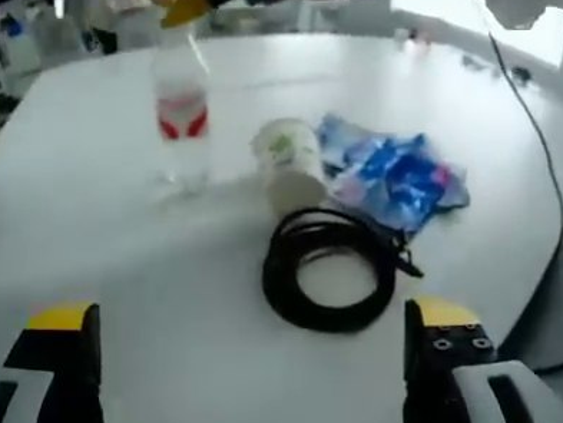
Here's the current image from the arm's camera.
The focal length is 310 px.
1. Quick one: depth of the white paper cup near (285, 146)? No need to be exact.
28 centimeters
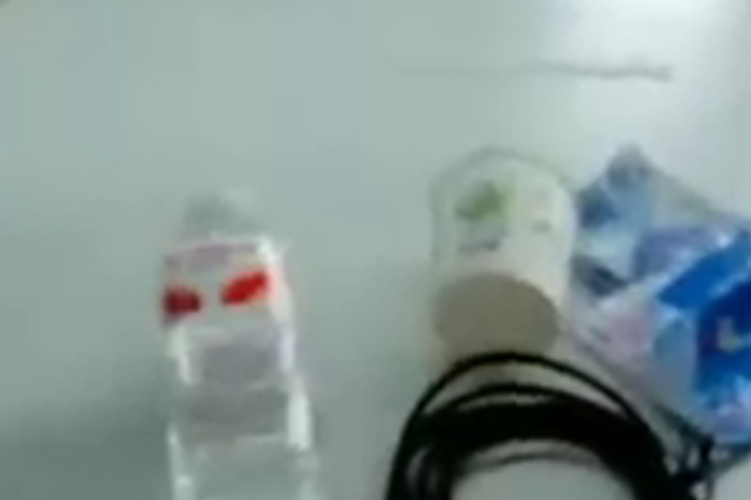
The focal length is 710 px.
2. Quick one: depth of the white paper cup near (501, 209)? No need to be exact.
30 centimeters
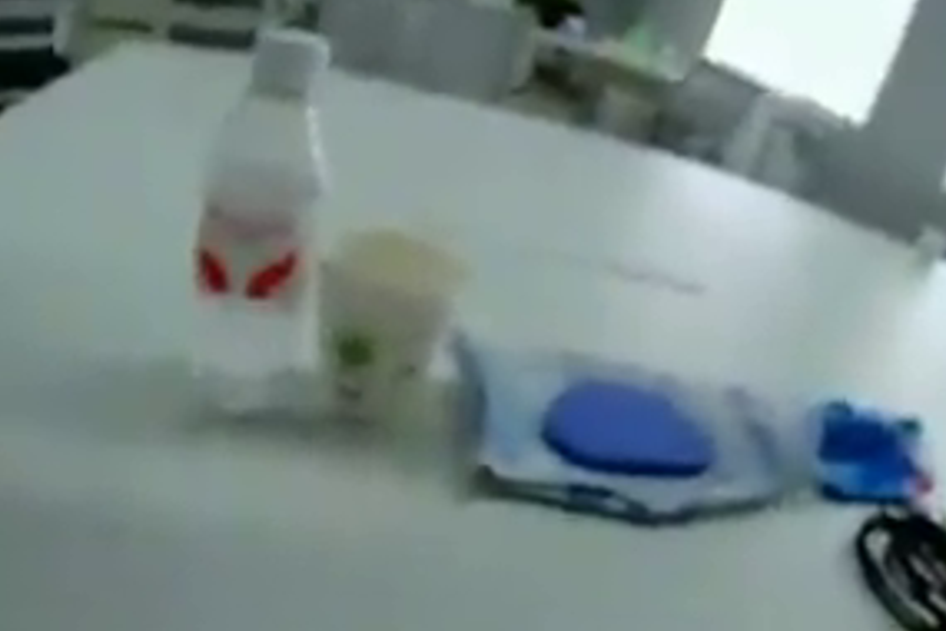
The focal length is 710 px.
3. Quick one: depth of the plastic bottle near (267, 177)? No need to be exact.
27 centimeters
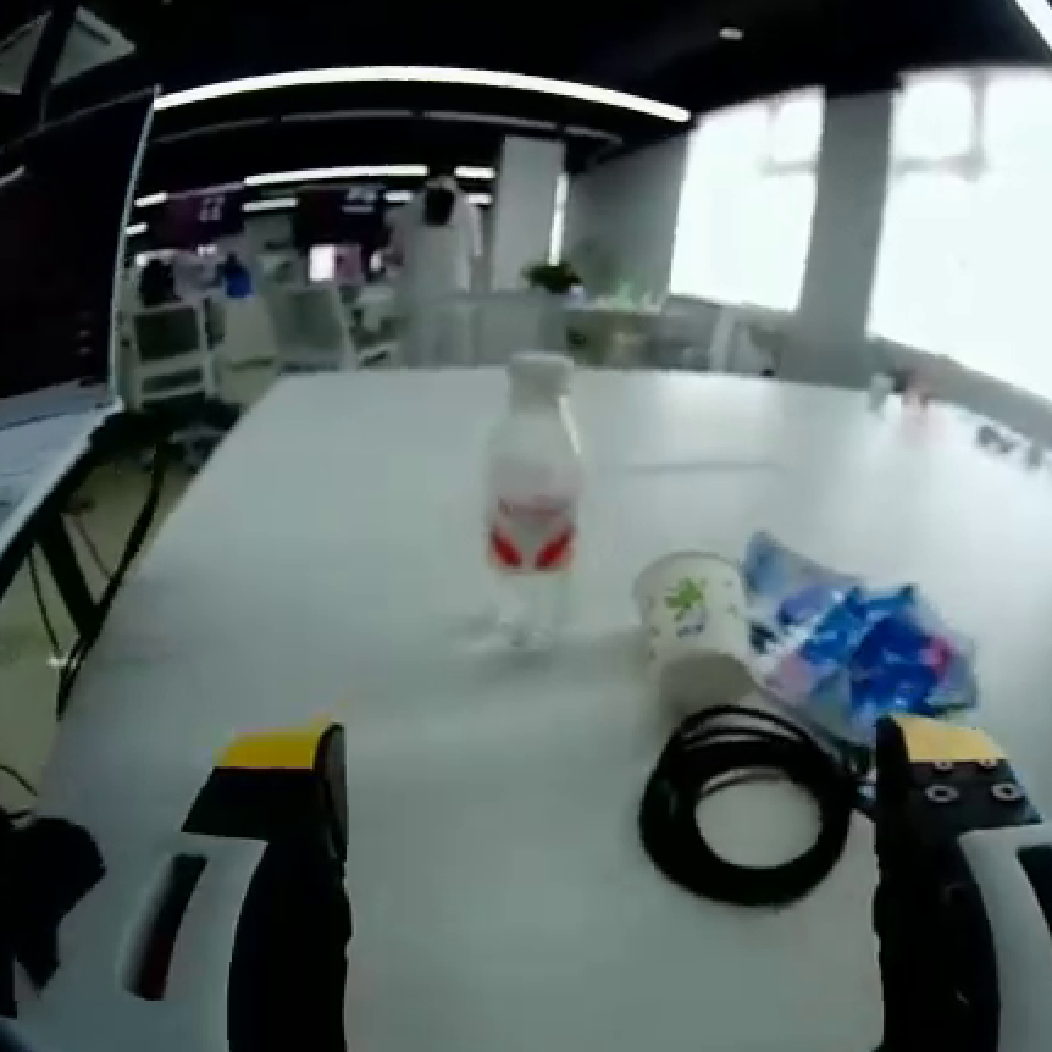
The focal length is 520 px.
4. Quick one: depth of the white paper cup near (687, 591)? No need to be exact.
29 centimeters
